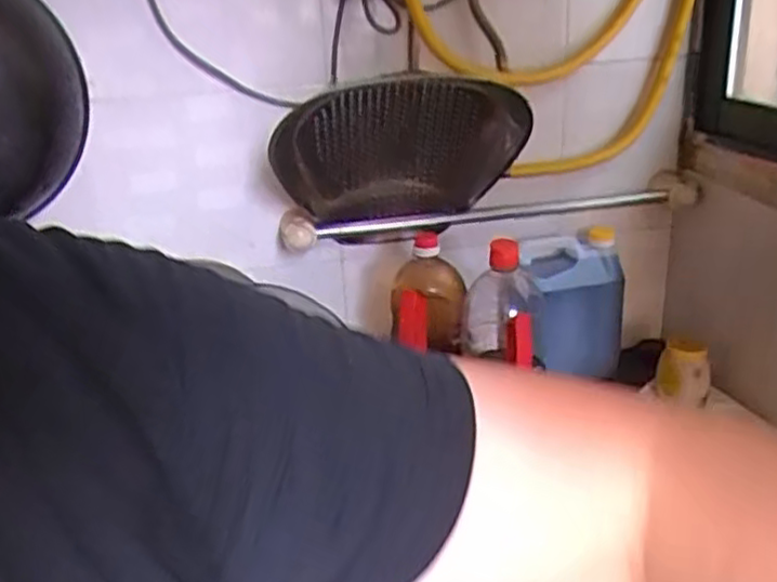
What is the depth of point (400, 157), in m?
0.88
